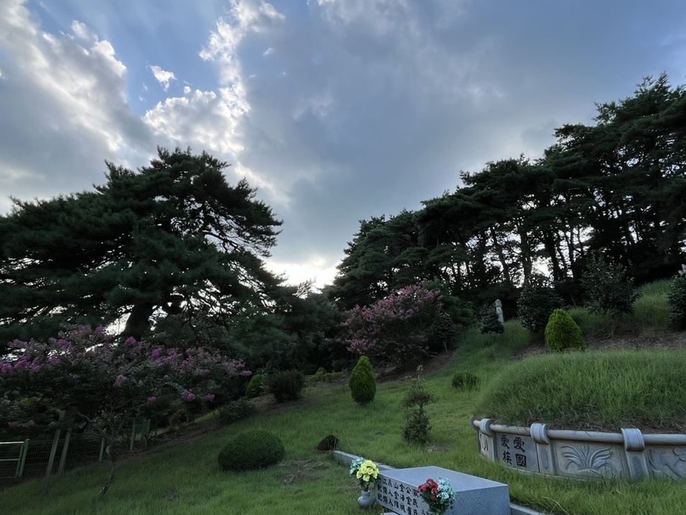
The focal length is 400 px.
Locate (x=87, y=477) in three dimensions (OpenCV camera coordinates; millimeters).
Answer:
(-5802, 4988, 9359)

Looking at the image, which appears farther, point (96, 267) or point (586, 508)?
point (96, 267)

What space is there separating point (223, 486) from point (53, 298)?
7.23 m

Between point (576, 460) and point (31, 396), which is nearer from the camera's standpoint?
point (576, 460)

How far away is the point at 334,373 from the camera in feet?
67.4

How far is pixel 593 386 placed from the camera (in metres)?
4.75

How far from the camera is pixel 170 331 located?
38.0 ft

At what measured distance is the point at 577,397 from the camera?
186 inches

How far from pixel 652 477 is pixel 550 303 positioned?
1103cm

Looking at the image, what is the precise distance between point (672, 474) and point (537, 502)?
56.9 inches

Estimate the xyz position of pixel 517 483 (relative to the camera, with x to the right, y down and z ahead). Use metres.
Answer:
(1.86, 2.40, 4.30)

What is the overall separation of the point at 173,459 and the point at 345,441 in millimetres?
4048

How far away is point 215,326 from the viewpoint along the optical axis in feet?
41.3

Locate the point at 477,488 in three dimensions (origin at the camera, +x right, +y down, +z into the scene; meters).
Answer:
(1.22, 2.07, 3.63)

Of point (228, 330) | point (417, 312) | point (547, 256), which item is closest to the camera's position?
point (228, 330)

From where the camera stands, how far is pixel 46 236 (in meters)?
10.5

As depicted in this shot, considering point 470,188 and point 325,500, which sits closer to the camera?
point 325,500

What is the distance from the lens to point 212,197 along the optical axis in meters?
13.6

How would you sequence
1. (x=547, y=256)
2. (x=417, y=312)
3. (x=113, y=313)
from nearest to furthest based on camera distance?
(x=113, y=313) → (x=417, y=312) → (x=547, y=256)

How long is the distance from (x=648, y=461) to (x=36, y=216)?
13.9 metres

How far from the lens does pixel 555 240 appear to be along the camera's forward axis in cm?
2470

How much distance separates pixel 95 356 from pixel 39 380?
93 centimetres

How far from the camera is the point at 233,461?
7.45m
